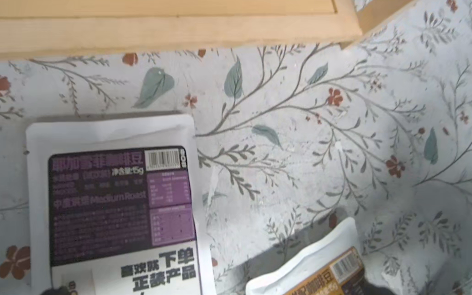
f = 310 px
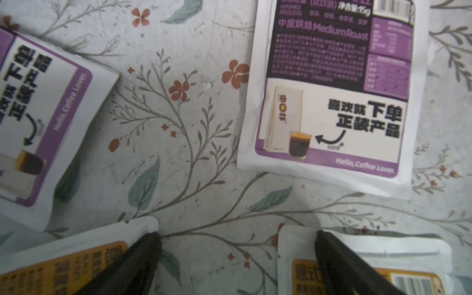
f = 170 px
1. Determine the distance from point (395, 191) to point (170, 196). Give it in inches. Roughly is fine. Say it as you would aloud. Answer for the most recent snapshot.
Five inches.
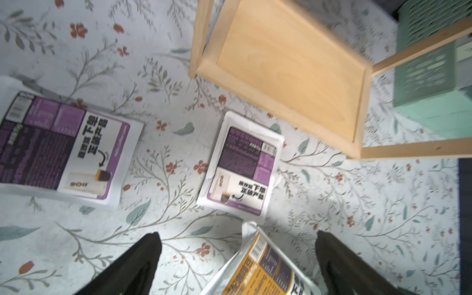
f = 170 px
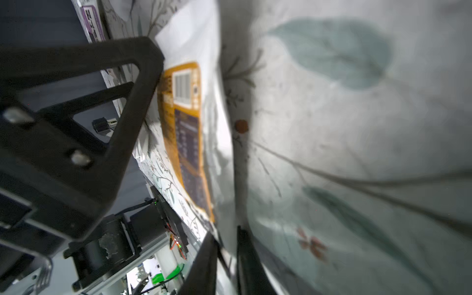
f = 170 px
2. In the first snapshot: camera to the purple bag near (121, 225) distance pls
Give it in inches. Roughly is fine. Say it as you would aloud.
Seven inches.
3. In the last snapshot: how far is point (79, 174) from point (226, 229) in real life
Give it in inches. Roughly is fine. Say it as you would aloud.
Three inches.
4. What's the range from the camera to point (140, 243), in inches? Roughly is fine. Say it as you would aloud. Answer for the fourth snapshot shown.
Thirteen inches.
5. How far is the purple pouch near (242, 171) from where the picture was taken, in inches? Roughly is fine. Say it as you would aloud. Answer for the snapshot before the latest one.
Nine inches.
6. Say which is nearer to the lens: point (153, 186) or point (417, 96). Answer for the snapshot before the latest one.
Point (153, 186).
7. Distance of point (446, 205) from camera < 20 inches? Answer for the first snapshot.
Yes.
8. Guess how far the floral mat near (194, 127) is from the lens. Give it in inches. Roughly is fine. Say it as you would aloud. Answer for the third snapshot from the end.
Four inches.
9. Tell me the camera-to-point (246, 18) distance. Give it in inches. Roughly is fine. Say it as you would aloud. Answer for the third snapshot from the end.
Four inches.
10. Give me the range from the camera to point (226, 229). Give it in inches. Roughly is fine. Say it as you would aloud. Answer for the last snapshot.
Three inches.
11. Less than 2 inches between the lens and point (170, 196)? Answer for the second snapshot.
No.
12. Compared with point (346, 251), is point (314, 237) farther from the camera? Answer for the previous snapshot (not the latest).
Yes.
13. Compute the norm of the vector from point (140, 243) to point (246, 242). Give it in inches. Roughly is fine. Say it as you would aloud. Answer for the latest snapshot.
Thirteen inches.
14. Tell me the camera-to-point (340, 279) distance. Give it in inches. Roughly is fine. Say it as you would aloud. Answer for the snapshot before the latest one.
Three inches.
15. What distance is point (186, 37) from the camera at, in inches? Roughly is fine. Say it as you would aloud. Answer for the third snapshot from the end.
Four inches.
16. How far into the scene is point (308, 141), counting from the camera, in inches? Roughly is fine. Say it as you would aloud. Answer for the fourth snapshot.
Two inches.
